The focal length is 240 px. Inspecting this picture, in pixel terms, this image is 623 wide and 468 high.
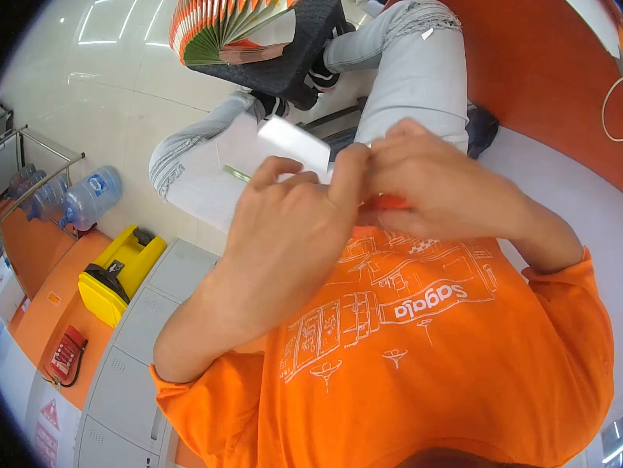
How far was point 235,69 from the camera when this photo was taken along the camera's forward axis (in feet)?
1.328

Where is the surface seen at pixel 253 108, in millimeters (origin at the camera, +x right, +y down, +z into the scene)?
(-157, -326, 552)

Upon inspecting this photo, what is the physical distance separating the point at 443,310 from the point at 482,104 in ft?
3.346

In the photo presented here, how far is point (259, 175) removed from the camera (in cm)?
17.0

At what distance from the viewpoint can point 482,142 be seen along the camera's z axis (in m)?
0.797

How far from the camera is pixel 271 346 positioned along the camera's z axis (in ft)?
0.836

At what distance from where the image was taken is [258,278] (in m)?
0.141

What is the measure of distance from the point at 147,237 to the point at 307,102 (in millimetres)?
1176

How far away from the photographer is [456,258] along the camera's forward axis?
0.713ft

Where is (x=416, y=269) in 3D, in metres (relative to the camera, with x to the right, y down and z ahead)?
(0.109, 0.037, 0.231)

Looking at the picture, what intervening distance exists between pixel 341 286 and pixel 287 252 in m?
0.153

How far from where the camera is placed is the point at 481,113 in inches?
29.32

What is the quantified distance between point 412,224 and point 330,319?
0.127 metres

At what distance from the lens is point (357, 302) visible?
0.239m

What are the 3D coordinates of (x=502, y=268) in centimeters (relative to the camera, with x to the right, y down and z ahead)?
(19.0, 3.5, 18.1)

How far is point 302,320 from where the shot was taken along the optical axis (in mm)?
254
